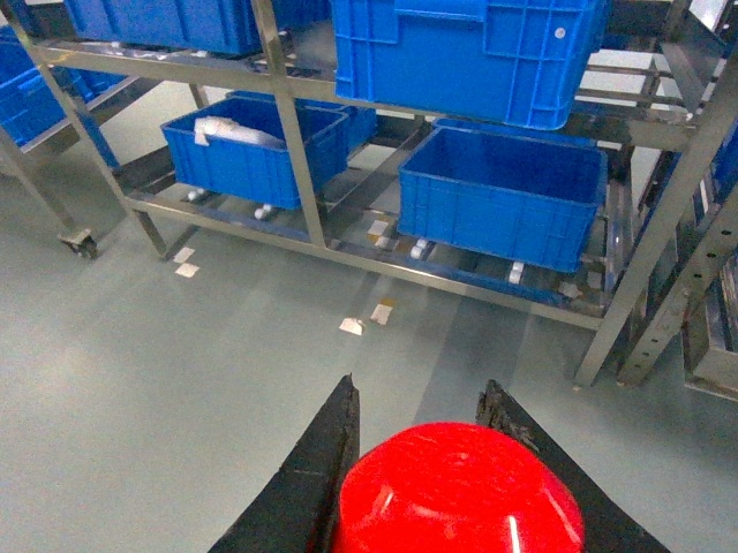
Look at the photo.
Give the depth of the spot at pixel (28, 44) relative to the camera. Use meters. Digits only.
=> 1.008
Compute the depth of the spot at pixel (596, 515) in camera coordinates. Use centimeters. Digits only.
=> 6.2
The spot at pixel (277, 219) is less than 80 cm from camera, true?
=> No.
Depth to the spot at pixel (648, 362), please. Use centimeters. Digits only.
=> 99.6
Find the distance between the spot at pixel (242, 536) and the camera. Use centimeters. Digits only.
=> 6.0
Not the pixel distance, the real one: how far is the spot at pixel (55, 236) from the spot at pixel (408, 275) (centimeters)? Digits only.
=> 135.9
